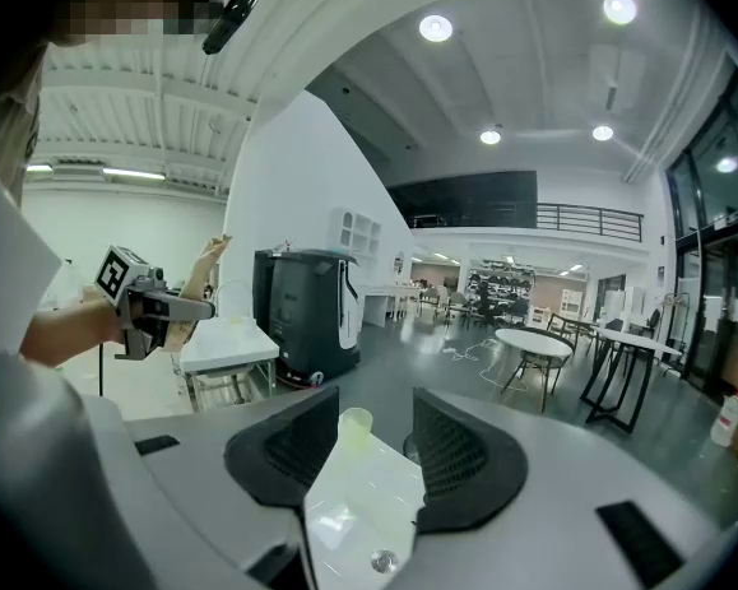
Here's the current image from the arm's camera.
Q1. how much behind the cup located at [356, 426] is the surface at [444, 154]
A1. 5.2 m

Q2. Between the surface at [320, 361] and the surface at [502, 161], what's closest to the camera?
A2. The surface at [320, 361]

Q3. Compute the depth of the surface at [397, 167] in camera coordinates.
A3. 6.8 m

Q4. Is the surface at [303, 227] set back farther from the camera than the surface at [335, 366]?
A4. Yes

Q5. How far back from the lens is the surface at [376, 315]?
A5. 3.5 m

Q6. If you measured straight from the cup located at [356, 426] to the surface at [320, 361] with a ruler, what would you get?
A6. 1.1 m

